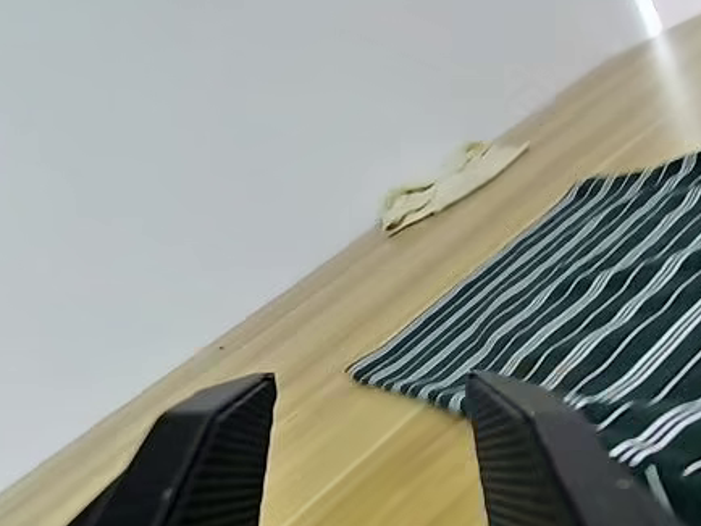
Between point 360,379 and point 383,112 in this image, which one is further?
point 383,112

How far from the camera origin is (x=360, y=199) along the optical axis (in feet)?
2.431

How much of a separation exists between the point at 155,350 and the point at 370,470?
1.562 feet

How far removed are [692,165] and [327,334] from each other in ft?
1.035

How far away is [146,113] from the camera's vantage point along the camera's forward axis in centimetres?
62.2

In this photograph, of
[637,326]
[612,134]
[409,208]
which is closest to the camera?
[637,326]

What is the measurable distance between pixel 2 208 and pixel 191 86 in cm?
25.9

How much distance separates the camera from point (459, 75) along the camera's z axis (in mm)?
783

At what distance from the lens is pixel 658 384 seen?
0.617 ft

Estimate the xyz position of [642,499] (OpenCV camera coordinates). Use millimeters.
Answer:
(35, 29, 56)

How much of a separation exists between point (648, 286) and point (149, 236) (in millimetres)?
555

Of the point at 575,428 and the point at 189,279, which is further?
the point at 189,279

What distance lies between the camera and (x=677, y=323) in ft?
0.717

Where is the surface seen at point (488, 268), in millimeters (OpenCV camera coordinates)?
(113, 5, 399)

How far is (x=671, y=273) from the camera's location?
0.855 feet

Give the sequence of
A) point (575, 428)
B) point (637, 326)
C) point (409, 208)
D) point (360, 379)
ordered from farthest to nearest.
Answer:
point (409, 208) > point (360, 379) > point (637, 326) > point (575, 428)

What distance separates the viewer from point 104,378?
0.616 metres

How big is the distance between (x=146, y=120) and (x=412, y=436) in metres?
0.533

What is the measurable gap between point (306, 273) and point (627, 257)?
47.6cm

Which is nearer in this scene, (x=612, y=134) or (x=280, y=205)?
(x=612, y=134)

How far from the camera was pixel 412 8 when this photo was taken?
751 mm

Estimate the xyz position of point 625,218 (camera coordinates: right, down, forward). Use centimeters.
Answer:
(19.4, -3.0, 34.9)

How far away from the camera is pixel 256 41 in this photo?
2.199ft
